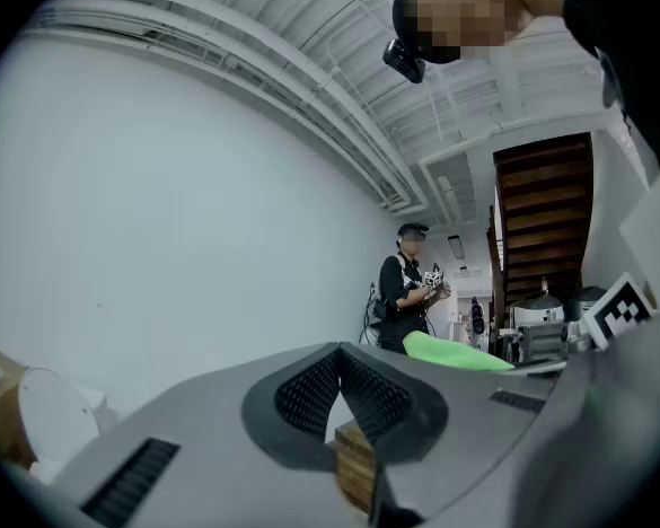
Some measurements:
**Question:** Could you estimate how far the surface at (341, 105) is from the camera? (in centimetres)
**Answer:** About 114.7 cm

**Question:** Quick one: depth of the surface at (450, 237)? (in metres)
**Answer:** About 2.690 m

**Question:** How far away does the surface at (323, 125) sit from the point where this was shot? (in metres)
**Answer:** About 1.336 m

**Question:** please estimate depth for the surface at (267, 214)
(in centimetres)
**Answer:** About 100.4 cm

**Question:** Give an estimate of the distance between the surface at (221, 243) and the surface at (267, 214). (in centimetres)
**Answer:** About 33.5 cm

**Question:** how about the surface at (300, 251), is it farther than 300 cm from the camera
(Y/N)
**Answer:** N

